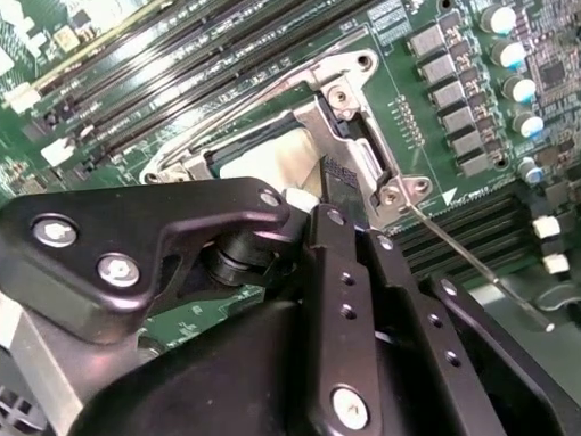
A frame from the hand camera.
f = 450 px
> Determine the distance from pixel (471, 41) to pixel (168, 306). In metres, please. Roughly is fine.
0.13 m
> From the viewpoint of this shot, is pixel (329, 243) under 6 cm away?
Nope
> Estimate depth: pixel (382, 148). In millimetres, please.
169 mm
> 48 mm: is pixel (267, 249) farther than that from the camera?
Yep
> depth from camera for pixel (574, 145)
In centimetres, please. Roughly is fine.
17 cm
